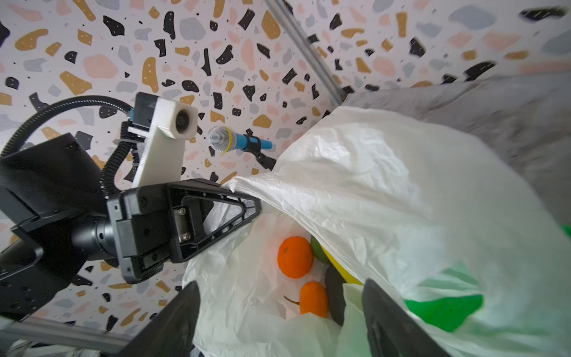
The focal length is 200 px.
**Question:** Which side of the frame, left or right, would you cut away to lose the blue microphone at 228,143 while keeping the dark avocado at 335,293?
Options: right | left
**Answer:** left

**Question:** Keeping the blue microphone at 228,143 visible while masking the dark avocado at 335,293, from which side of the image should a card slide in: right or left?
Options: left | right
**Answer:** right

